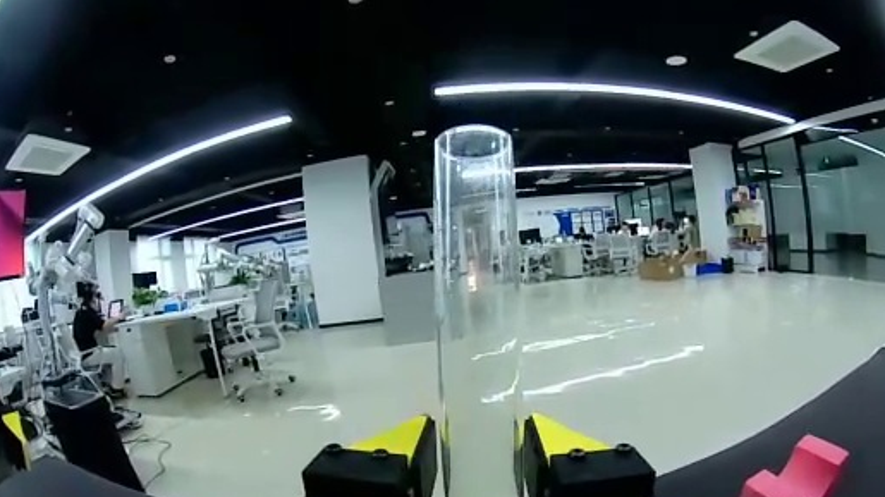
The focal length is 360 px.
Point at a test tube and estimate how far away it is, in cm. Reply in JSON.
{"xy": [475, 177], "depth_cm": 9.8}
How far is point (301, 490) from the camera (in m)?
1.275
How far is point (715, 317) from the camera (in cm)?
320.7
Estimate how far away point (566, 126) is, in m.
4.815
